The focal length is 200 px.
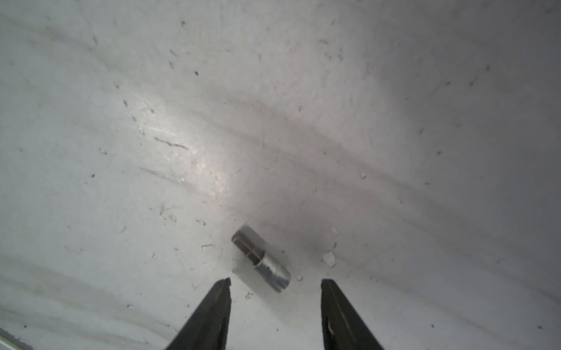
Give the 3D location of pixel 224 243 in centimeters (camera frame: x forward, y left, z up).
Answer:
(10.0, 2.8, -3.1)

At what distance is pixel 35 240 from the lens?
0.101 meters

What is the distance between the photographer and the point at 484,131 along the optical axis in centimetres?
8.4

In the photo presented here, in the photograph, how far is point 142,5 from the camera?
0.071 meters

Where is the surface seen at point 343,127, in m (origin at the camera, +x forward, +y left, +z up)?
(0.084, -0.025, 0.018)

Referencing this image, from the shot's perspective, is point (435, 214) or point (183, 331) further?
point (435, 214)

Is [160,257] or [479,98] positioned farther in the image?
[160,257]

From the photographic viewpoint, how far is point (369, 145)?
0.086 m

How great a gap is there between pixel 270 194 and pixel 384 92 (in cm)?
6.0

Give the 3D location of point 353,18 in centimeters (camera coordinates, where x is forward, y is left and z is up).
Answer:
(7.2, -2.6, 5.2)

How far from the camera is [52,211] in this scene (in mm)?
96

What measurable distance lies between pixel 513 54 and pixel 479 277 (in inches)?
3.74

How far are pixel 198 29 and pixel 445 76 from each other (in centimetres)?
9.3

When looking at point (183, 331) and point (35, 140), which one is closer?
point (183, 331)

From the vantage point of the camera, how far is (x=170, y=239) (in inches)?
3.94

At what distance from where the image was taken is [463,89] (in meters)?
0.079

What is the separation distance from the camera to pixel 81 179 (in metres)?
0.091

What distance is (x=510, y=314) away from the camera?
11.2 cm

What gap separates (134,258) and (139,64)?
3.40 inches

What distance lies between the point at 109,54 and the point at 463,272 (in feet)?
0.596

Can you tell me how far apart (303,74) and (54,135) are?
0.107 metres
